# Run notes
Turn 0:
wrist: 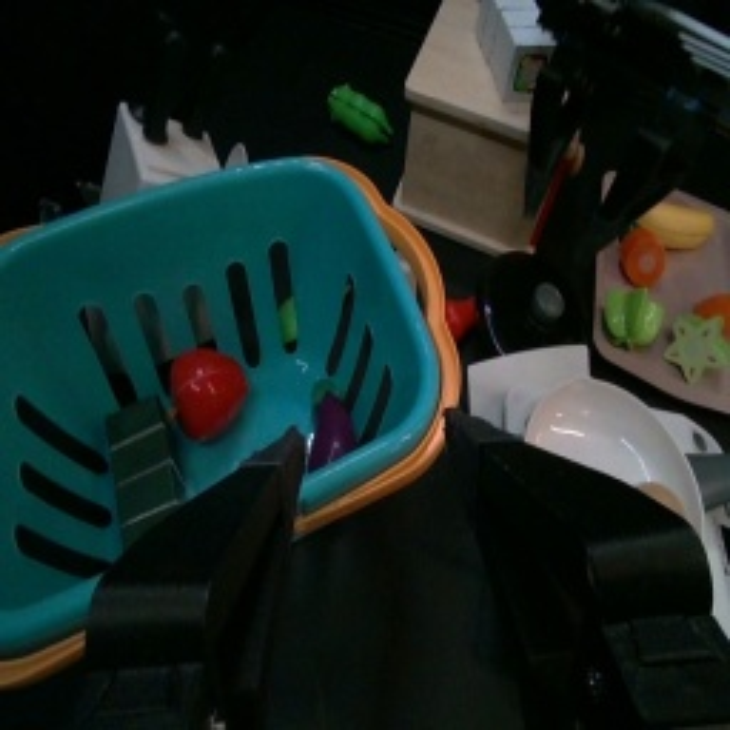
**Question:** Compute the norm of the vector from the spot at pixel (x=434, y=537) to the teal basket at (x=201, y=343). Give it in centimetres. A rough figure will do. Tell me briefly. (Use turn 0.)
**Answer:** The distance is about 21 centimetres.

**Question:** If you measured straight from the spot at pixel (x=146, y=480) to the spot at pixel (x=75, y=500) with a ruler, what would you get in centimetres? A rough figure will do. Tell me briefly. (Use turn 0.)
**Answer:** approx 5 centimetres

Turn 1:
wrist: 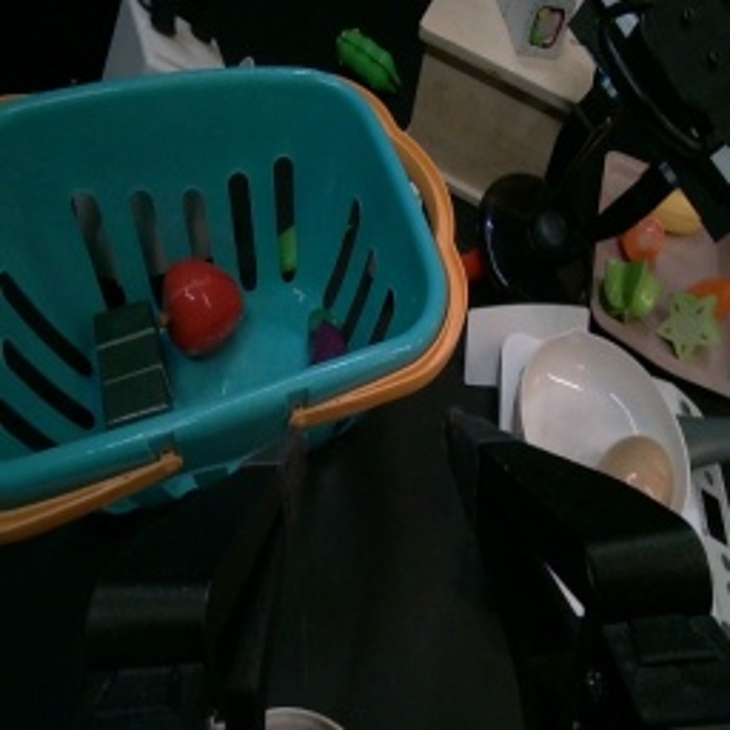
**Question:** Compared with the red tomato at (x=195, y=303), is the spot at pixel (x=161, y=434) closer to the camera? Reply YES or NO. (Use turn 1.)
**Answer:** YES

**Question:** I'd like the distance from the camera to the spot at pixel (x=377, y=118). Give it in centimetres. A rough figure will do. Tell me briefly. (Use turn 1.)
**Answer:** About 29 centimetres from the camera.

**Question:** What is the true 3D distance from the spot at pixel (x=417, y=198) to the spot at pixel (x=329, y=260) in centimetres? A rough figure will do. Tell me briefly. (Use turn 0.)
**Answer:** The distance is about 18 centimetres.

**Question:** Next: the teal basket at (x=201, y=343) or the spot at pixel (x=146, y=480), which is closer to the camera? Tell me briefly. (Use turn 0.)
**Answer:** The spot at pixel (x=146, y=480) is closer to the camera.

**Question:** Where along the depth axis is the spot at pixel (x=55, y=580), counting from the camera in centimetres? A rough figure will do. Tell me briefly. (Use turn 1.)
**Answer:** It's 27 centimetres away.

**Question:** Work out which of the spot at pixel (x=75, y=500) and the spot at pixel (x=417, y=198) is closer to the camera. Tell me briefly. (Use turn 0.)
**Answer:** the spot at pixel (x=75, y=500)

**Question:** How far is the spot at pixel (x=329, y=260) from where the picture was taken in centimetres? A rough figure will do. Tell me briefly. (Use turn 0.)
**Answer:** Estimated at 33 centimetres.

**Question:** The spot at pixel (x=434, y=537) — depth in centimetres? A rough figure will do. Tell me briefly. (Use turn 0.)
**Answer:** Looks like 33 centimetres.

